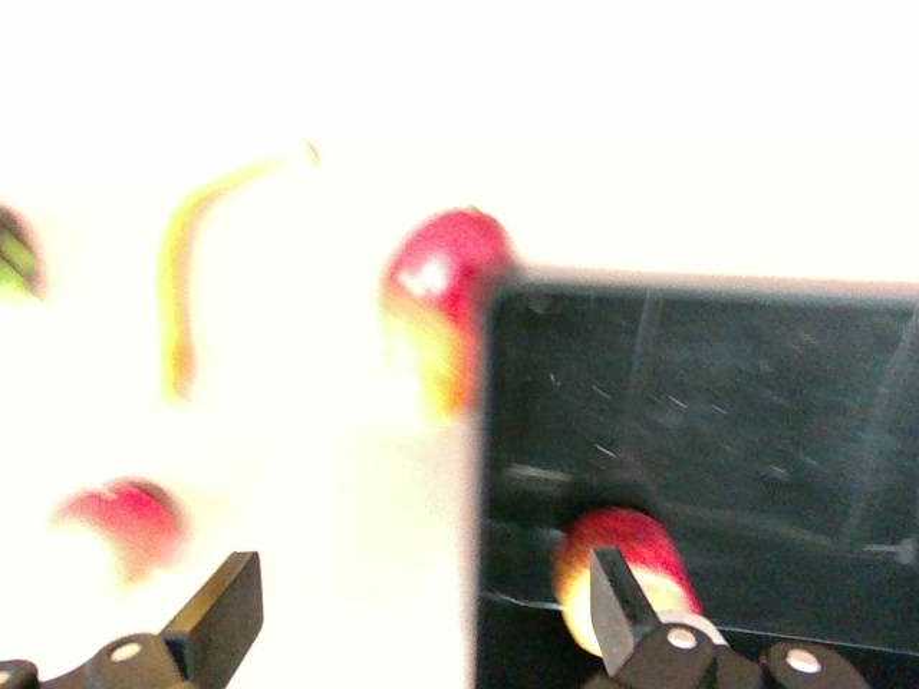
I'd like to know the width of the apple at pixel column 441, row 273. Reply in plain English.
It measures about 5.0 cm.

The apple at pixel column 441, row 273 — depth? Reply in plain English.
The camera is 25.1 cm from the apple at pixel column 441, row 273.

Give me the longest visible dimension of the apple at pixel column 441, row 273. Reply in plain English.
Approximately 9.1 cm.

